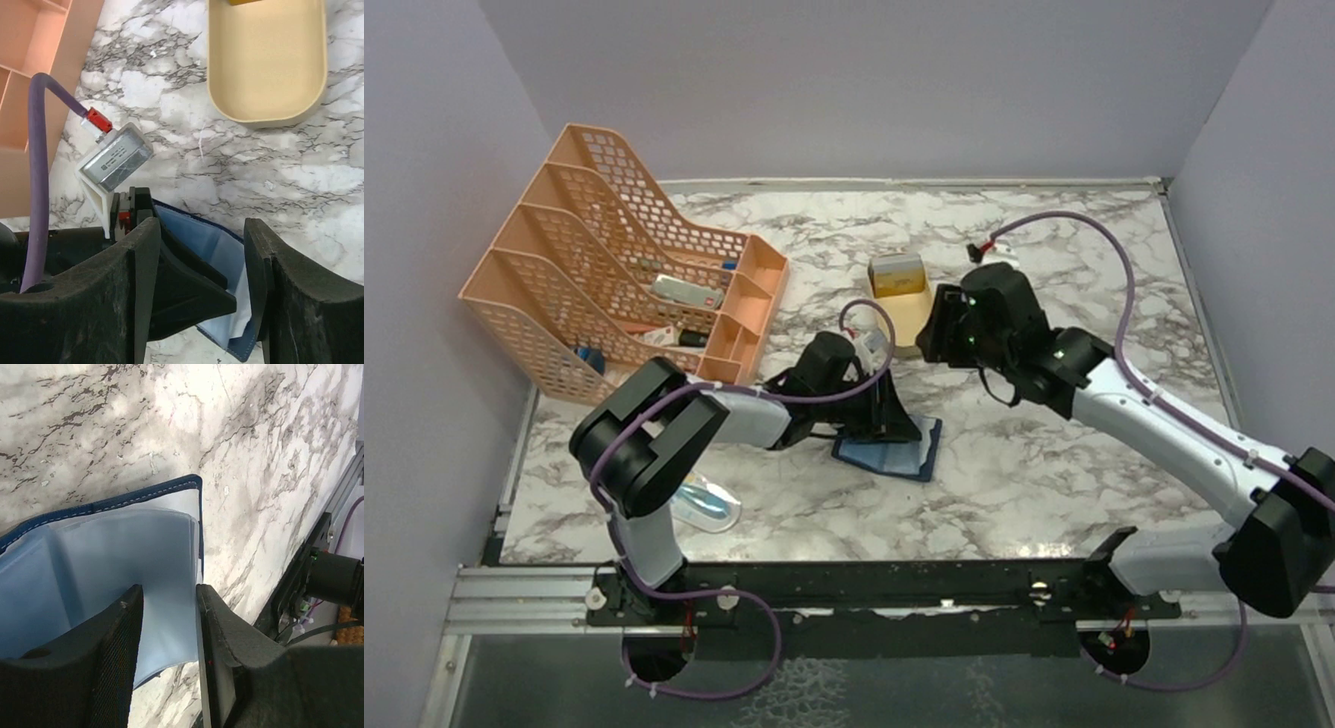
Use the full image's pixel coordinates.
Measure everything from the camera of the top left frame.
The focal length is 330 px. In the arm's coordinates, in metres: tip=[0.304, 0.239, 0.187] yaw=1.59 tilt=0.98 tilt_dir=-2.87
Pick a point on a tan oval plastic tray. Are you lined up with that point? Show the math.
Tan oval plastic tray: at (266, 68)
Where the gripper would land if lowered vertically: (273, 212)
Offset right in the picture ≈ -0.003 m
Offset up in the picture ≈ 0.138 m
Picture right, in the arm's axes = (cos(yaw), sin(yaw)) = (cos(1.59), sin(1.59)) = (-0.019, 1.000)
Picture up, in the arm's axes = (-sin(yaw), cos(yaw)) = (-1.000, -0.019)
Move = offset right × picture right + offset up × picture up = -0.003 × (-0.019, 1.000) + 0.138 × (-1.000, -0.019) = (-0.138, -0.006) m
Goal = tip + move = (0.304, 0.239) + (-0.138, -0.006) = (0.166, 0.233) m
Length of the move = √((-0.138)² + (-0.006)²) = 0.138 m
Lined up (within 0.02 m)? 0.138 ≥ 0.02, so no
